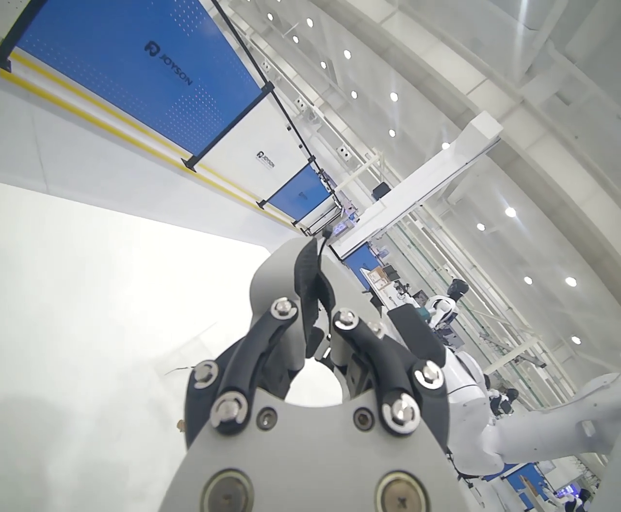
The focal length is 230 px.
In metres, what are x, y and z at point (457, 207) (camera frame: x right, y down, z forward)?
(3.150, -1.088, 5.123)

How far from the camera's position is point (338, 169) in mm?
5777

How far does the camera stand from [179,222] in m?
1.882

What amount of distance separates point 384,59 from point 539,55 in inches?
103.09

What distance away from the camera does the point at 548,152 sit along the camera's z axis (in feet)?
9.251

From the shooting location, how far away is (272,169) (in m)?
3.344

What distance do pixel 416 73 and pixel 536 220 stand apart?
3.228 meters

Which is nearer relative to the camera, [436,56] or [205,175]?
[205,175]

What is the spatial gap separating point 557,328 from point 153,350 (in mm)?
7006

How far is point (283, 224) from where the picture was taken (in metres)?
4.508

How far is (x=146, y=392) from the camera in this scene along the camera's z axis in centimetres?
25.8

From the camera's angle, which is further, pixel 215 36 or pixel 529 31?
pixel 529 31

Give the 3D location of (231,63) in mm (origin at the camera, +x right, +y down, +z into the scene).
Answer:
(-716, -1623, 1870)

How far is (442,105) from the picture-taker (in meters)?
3.831

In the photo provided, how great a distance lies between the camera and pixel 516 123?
2.961m

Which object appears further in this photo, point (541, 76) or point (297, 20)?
point (297, 20)

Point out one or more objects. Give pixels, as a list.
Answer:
- thin zip tie (328, 231)

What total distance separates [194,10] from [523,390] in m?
8.116
